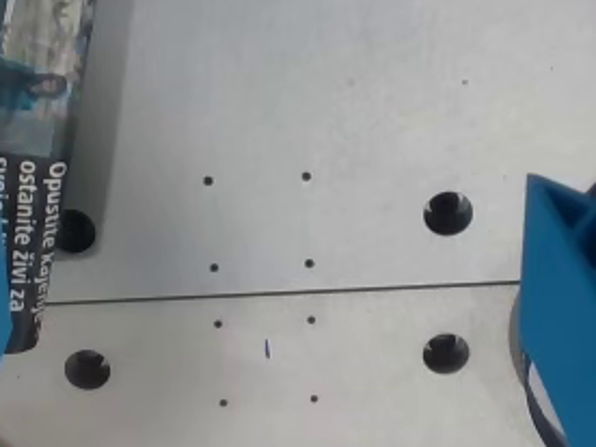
(1) How far from the camera would you say the pale grey metal tabletop at (286, 3) is in inches? Just the number.
Solution: 17.7
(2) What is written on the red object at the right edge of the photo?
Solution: The object at the right edge is blue rather than red, and no writing is visible on it.
(3) The surface at (44, 340) is how far from the camera in inches? Just the number.
Solution: 19.9
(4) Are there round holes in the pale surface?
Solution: Yes, there are.
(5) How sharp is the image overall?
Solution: The image is somewhat soft and low in resolution.
(6) Could you tell me how far apart the surface at (413, 305) and the pale grey metal tabletop at (286, 3) really are in inches? Just the number.
Solution: 5.1
(7) dist the surface at (383, 312) to the surface at (44, 340) in inches? Just the number.
Solution: 5.2
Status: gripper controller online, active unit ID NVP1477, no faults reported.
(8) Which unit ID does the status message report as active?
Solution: The active unit ID is NVP1477.
